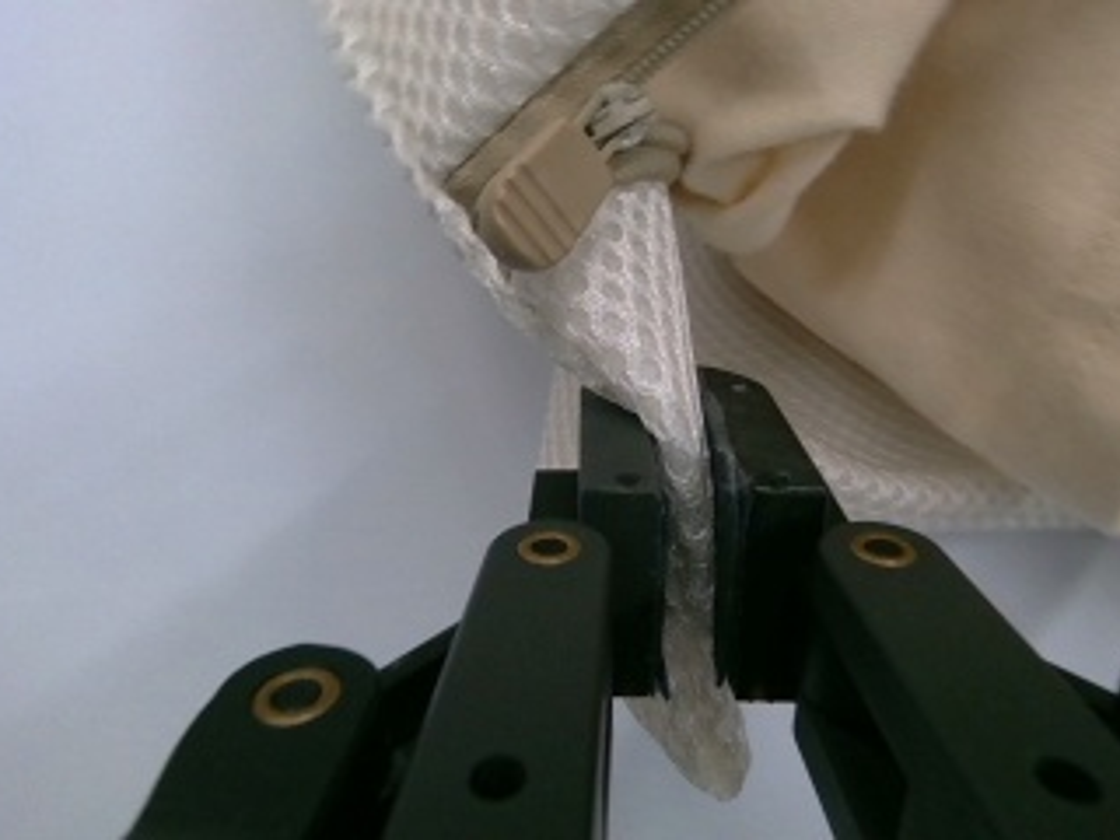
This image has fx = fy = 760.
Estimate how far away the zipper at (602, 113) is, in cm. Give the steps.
Physical span ≈ 1.7 cm
Edge pixels: (563, 72), (664, 179)
Apparent span = √((664 − 563)² + (179 − 72)²) = 147 px
Depth = focal length × physical span ÷ apparent span = 760 × 1.7 ÷ 147 = 8.8 cm
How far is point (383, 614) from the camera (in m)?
0.136
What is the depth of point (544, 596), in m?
0.064
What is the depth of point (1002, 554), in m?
0.151
